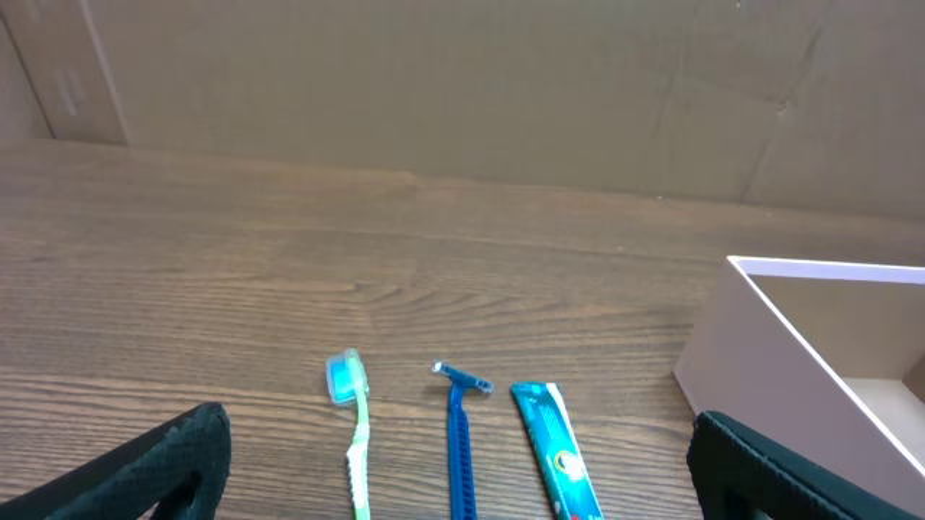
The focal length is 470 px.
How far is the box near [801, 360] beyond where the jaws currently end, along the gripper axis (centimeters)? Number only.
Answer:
11.9
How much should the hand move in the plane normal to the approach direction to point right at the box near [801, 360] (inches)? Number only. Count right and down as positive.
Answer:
[6.7, 3.0]
